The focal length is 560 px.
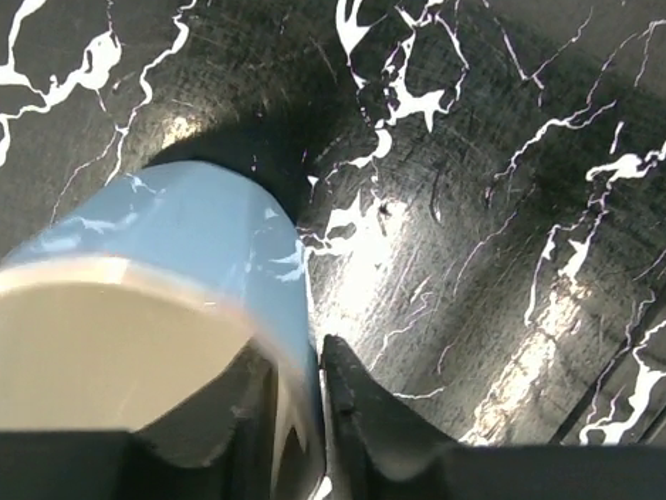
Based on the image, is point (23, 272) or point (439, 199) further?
point (439, 199)

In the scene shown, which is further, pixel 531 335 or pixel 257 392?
pixel 531 335

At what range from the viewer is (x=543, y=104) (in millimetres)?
201

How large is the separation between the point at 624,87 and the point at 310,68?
0.11 metres

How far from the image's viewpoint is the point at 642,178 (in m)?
0.21

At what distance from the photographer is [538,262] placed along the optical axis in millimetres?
221

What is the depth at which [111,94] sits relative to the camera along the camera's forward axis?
7.57 inches

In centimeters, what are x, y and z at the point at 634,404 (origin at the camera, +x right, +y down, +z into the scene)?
(13.2, 6.8, 24.5)

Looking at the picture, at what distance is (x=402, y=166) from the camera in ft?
0.68

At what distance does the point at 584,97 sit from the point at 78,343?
7.23 inches

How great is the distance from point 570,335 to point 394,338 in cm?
7.4

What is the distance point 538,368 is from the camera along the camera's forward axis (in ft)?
0.78

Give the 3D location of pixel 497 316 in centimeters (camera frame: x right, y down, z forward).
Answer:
(6.7, 2.7, 22.8)

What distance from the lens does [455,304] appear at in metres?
0.23

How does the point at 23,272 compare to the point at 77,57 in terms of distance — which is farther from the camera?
the point at 77,57

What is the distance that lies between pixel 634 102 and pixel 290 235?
132 mm

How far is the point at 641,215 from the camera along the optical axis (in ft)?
0.71
